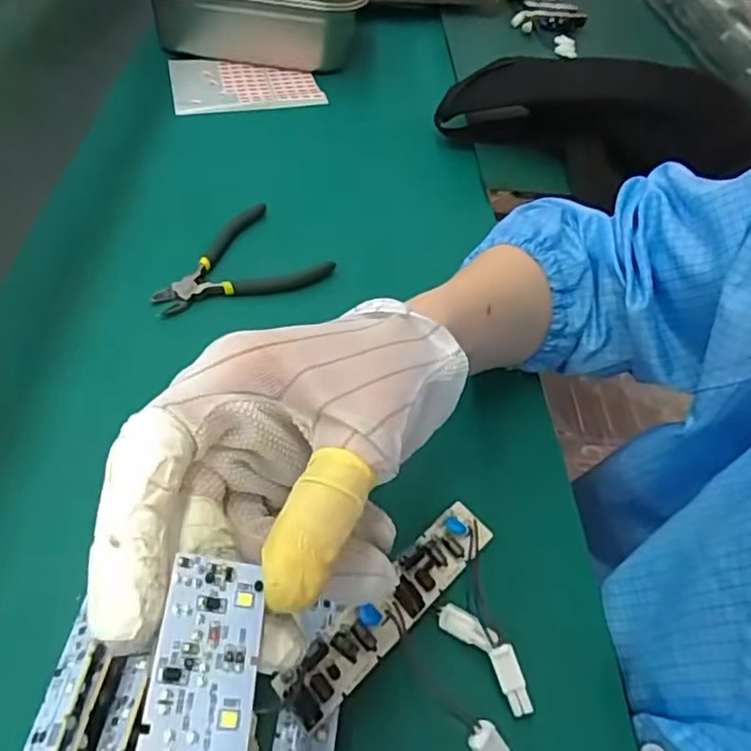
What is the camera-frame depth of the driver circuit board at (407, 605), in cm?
27.9
